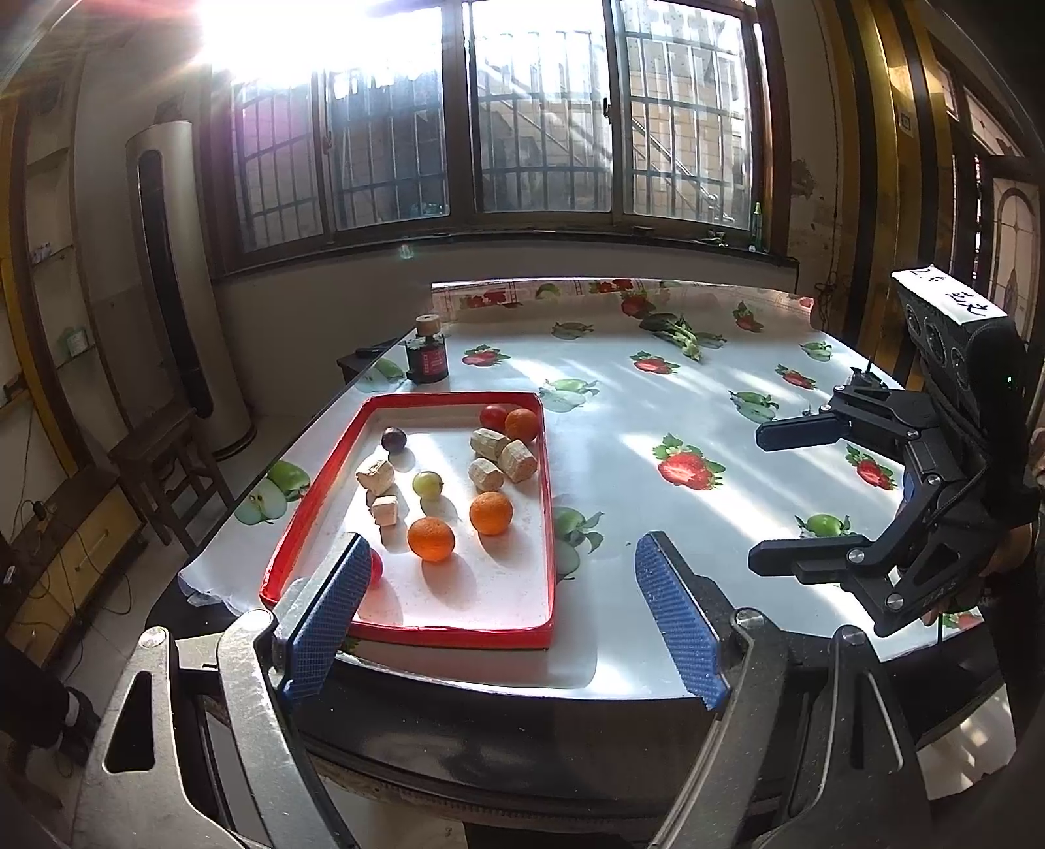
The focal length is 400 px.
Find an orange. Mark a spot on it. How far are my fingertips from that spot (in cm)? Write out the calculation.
Where the fingertips would meet: at (501, 533), depth ≈ 13.1 cm
Orange: at (430, 537), depth ≈ 27.9 cm
Ahead = object depth - fingertip depth = 27.9 - 13.1 = 14.8 cm
Right of the fingertips ≈ -5.2 cm
Down from the fingertips ≈ 4.4 cm
Straight-line distance = √(ahead² + right² + down²) = √(14.8² + (-5.2)² + 4.4²) = 16.3 cm
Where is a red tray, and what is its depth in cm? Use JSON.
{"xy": [491, 597], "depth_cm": 26.6}
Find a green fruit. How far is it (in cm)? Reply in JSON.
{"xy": [426, 482], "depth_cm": 34.7}
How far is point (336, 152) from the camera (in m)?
1.453
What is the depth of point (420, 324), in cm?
53.5
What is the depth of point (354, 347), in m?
1.758
